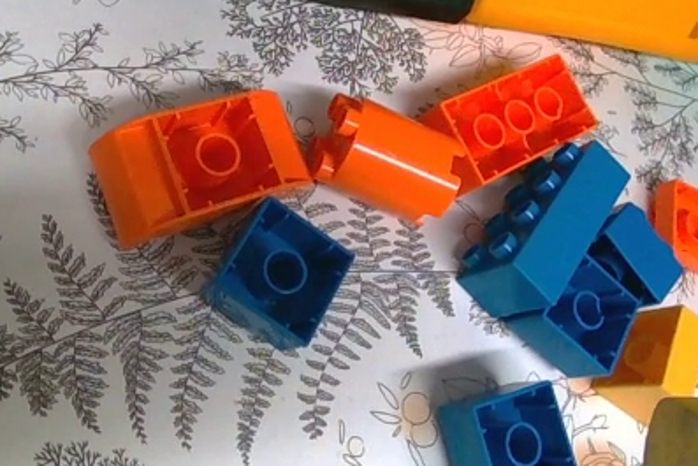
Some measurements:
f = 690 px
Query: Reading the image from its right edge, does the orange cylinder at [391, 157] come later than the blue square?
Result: no
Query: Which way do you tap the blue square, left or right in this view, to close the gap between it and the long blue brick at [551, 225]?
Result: right
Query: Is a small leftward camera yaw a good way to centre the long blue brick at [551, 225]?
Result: no
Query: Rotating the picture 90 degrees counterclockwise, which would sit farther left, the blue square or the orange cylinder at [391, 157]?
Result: the orange cylinder
